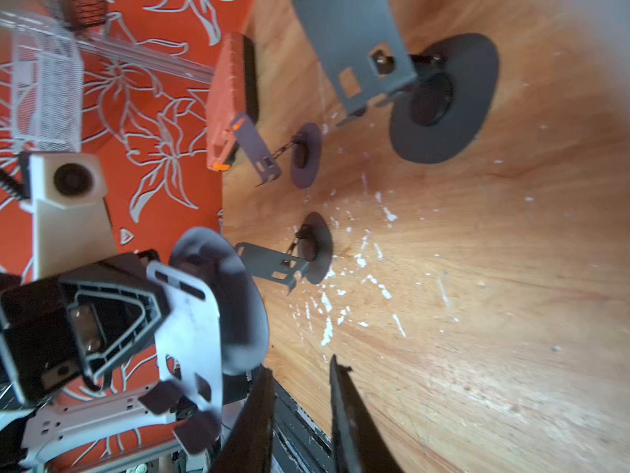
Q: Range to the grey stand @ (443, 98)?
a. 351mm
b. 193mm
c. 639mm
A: b
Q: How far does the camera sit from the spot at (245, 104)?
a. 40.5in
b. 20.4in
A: b
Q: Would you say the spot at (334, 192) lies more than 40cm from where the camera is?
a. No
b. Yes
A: a
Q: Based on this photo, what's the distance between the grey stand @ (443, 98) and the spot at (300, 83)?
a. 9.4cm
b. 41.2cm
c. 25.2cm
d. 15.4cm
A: c
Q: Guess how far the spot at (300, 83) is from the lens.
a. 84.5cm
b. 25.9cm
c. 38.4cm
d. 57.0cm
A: c
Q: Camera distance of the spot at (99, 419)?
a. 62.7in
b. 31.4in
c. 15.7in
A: c
